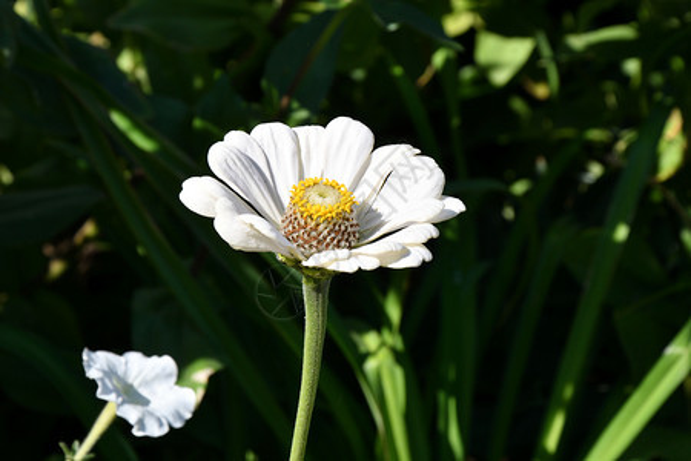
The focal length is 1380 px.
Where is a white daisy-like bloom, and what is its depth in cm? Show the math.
Pixel: (321, 197)
Opposite edges: (186, 182), (462, 209)
Size in pixels = √((462 - 186)² + (209 - 182)²) = 277 px
Actual size ≈ 6.2 cm
Depth = focal length × actual size / size in pixels = 1380 × 6.2 / 277 = 30.9 cm
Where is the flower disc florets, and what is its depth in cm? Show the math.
Pixel: (320, 217)
Opposite edges: (292, 188), (352, 246)
Size in pixels = √((352 - 292)² + (246 - 188)²) = 83 px
Actual size ≈ 1.8 cm
Depth = focal length × actual size / size in pixels = 1380 × 1.8 / 83 = 29.9 cm
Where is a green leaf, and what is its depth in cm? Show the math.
Pixel: (306, 60)
Opposite edges: (287, 97), (332, 11)
Size in pixels = √((332 - 287)² + (97 - 11)²) = 97 px
Actual size ≈ 3.2 cm
Depth = focal length × actual size / size in pixels = 1380 × 3.2 / 97 = 45.5 cm
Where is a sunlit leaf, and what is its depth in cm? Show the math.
Pixel: (502, 56)
Opposite edges: (475, 59), (532, 53)
Size in pixels = √((532 - 475)² + (59 - 53)²) = 57 px
Actual size ≈ 2.2 cm
Depth = focal length × actual size / size in pixels = 1380 × 2.2 / 57 = 53.3 cm
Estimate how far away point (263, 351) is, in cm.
45.5
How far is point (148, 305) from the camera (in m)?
0.421
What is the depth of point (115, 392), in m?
0.299
